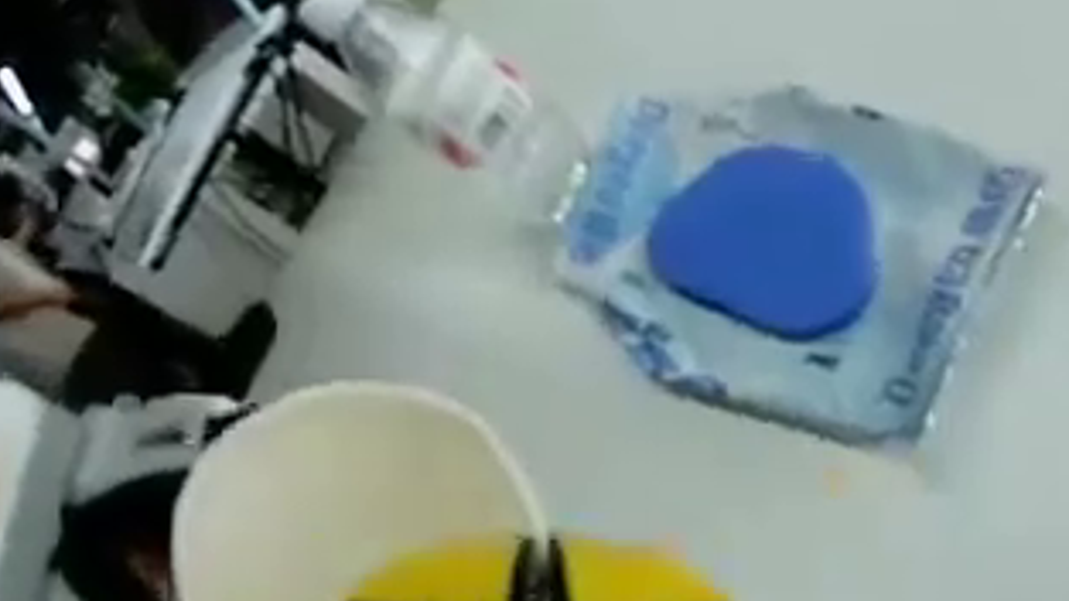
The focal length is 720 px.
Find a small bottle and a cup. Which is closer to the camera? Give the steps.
Small bottle: pixel (438, 83), depth ≈ 32.4 cm
Cup: pixel (346, 476), depth ≈ 13.4 cm
Depths: 13.4 < 32.4
Closer to the camera: cup
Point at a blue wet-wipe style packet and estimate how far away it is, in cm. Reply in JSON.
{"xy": [947, 203], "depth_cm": 21.6}
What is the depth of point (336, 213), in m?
0.655
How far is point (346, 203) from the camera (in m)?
0.649
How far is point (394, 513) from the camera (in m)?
0.131
